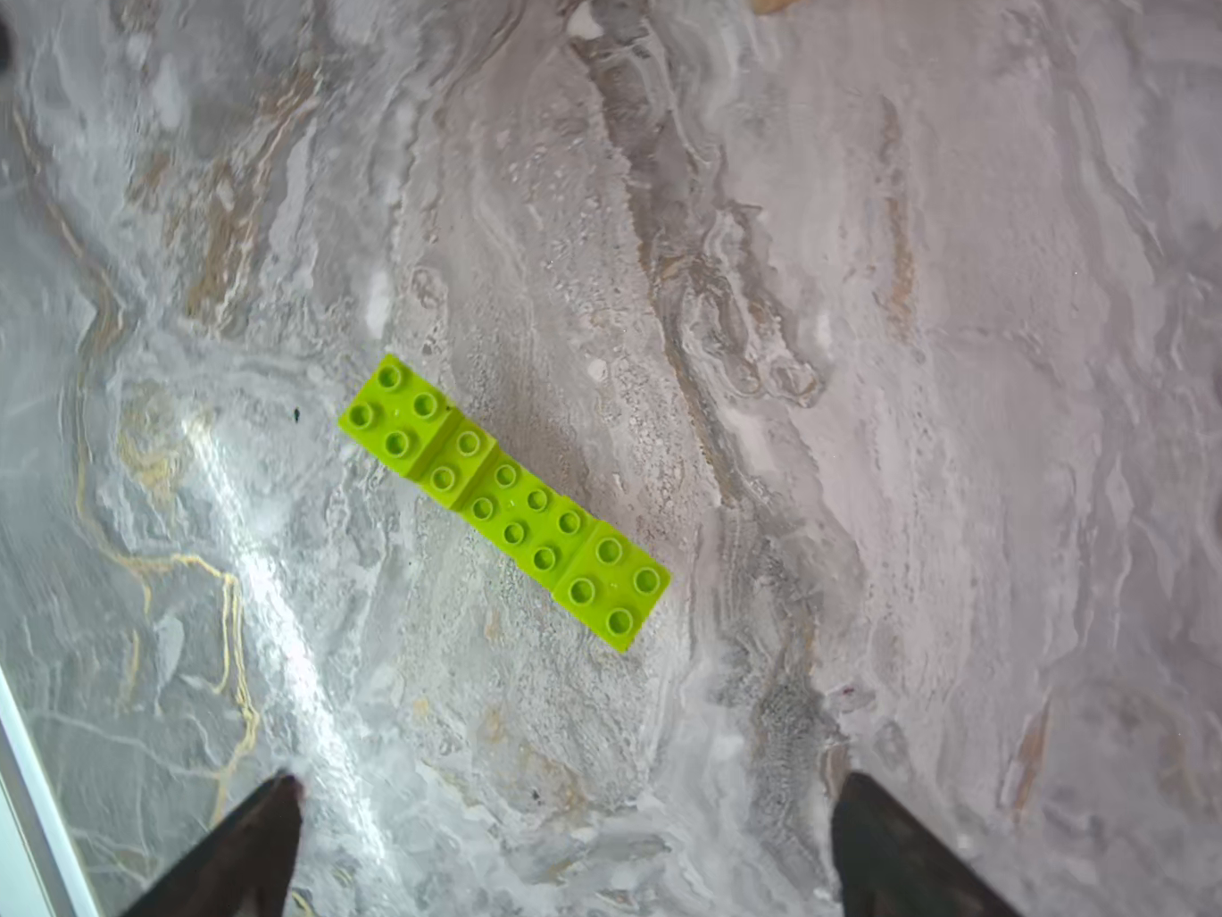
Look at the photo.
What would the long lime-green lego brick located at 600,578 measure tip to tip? 5.1 in.
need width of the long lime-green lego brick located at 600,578 1.2 in.
